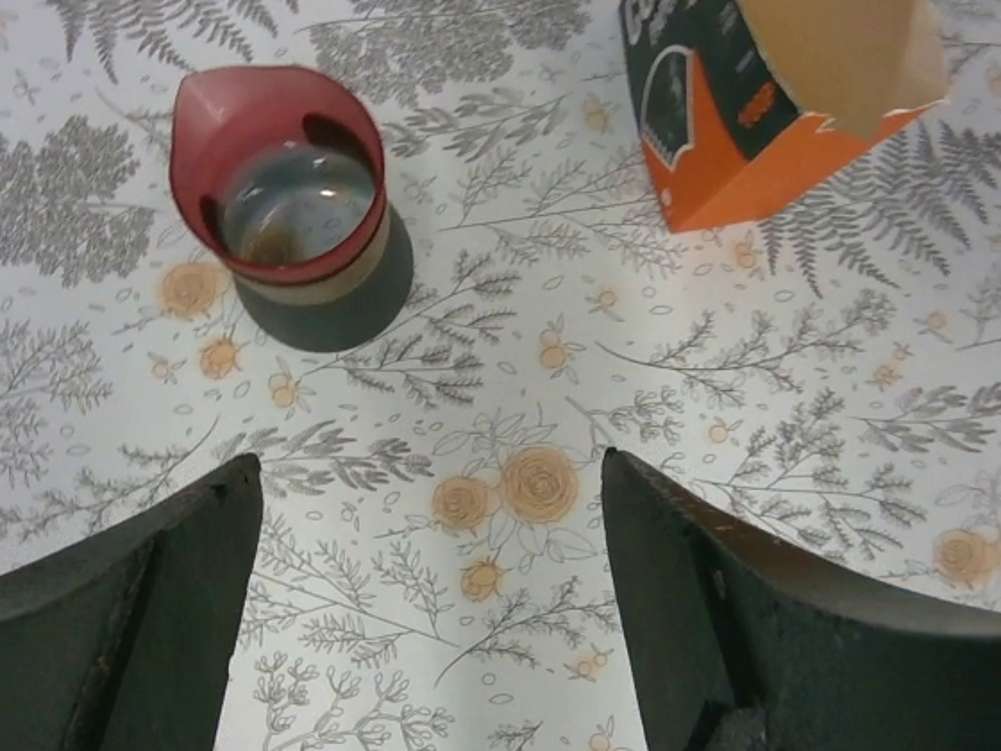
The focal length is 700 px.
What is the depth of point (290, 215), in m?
0.36
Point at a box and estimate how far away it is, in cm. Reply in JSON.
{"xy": [776, 63], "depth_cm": 24.1}
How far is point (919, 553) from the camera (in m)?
0.36
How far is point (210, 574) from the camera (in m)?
0.12
